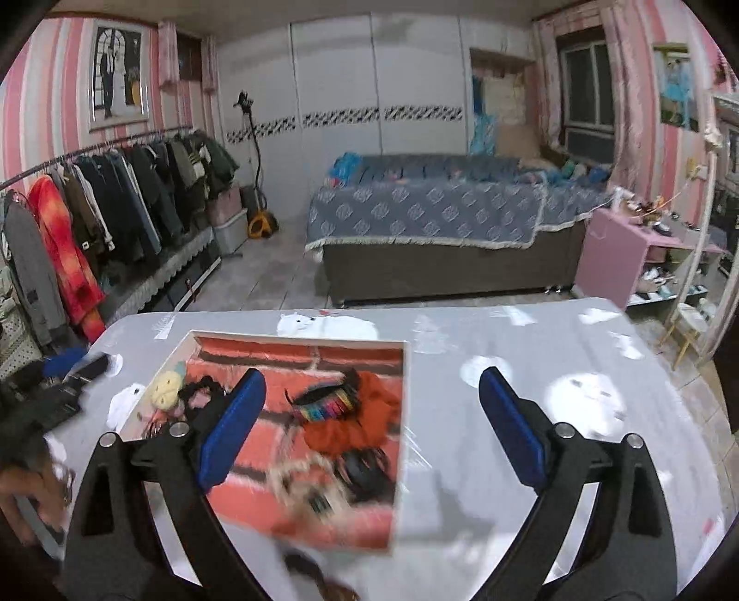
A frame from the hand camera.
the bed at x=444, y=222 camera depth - 1.397 meters.
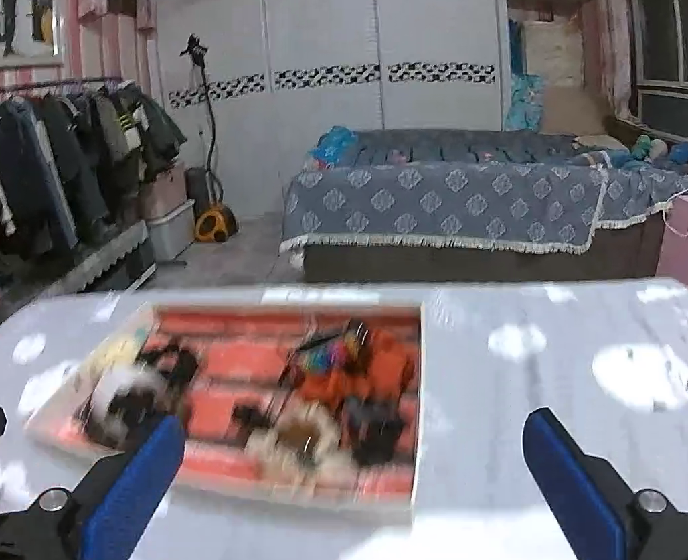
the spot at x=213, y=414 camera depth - 0.328 meters.
